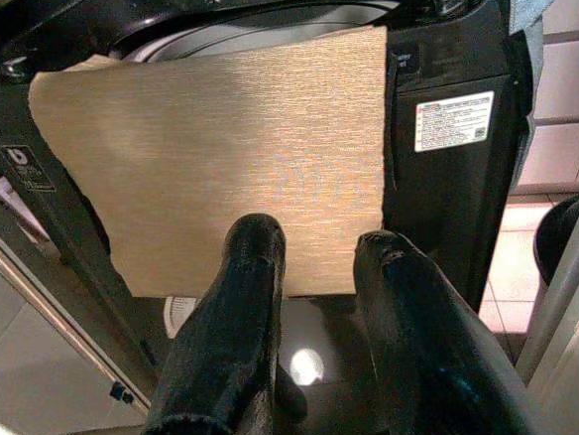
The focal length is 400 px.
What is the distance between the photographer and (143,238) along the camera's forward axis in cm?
44.5

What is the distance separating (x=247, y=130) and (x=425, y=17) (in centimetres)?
16.7

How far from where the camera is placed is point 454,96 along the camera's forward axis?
0.318 metres

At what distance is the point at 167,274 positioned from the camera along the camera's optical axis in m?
0.473

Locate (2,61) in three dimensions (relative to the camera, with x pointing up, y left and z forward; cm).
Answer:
(16.7, 30.7, 42.2)

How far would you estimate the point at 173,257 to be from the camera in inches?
17.87

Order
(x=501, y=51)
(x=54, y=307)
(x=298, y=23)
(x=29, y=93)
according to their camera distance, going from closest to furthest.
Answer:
(x=501, y=51) → (x=29, y=93) → (x=54, y=307) → (x=298, y=23)

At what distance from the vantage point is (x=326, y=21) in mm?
715

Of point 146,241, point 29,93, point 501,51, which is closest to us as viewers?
point 501,51

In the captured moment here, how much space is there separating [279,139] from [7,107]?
28.4 centimetres

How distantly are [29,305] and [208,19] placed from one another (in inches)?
23.83

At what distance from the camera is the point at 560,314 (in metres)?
0.401

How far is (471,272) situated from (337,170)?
22.0 cm

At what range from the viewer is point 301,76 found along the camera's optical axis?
315 mm

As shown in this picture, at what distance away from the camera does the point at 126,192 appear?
0.408 m

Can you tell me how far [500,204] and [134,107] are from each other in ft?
1.185

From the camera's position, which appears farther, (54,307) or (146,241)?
(54,307)

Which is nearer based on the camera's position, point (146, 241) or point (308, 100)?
point (308, 100)

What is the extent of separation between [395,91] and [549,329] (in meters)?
0.303

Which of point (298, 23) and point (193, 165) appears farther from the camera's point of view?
point (298, 23)

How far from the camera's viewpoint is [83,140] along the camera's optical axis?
37.9cm

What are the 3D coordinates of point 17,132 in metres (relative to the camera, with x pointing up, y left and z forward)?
(0.089, 0.284, 0.413)

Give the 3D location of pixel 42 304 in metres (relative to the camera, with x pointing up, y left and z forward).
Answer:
(-0.123, 0.352, 0.572)
